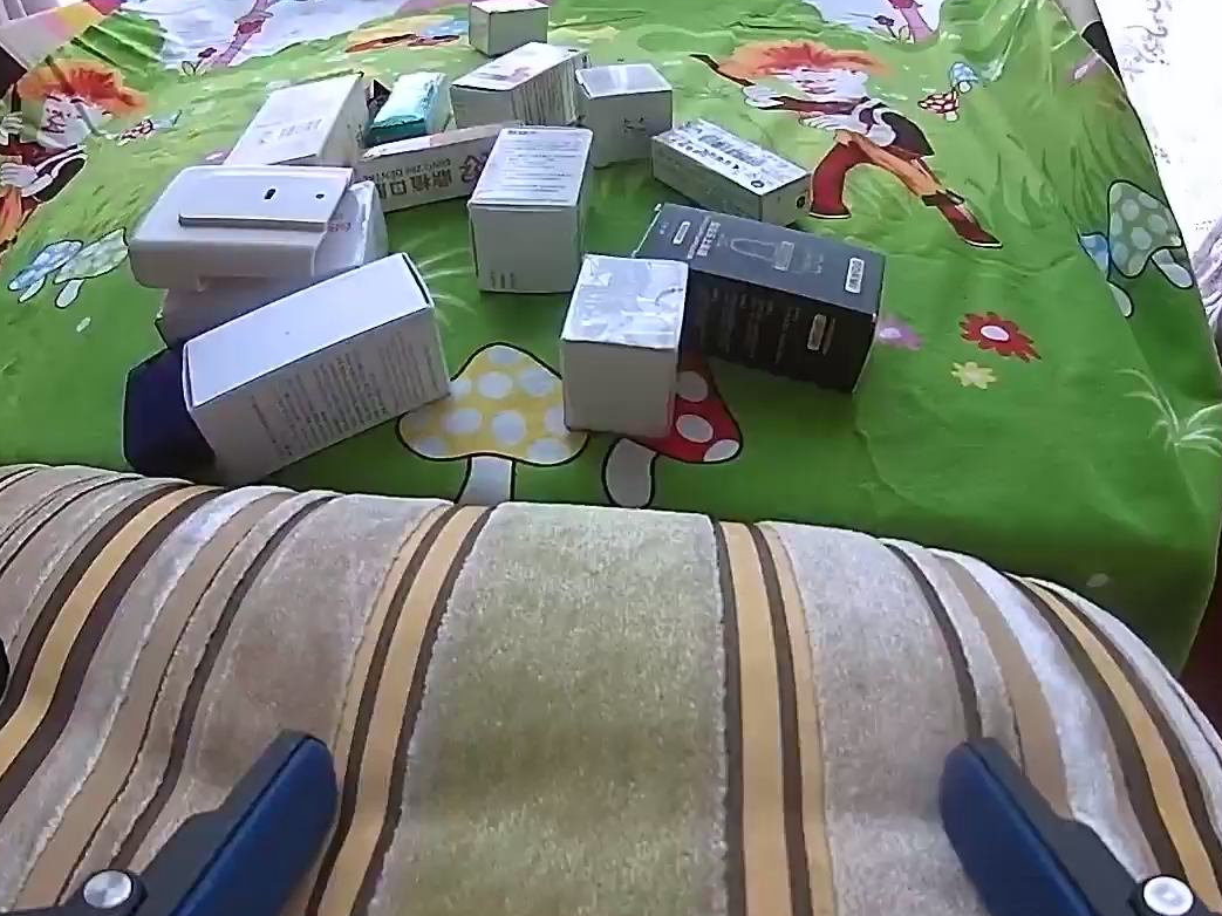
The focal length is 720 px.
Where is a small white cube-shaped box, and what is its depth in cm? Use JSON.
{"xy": [623, 327], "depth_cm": 20.1}
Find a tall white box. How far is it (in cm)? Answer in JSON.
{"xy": [532, 189], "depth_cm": 24.4}
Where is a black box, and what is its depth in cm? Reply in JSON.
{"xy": [773, 300], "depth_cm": 22.2}
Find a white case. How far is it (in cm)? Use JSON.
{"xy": [219, 220], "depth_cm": 21.3}
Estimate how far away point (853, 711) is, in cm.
11.9
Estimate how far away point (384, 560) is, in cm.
14.4
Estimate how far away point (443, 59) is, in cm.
41.9
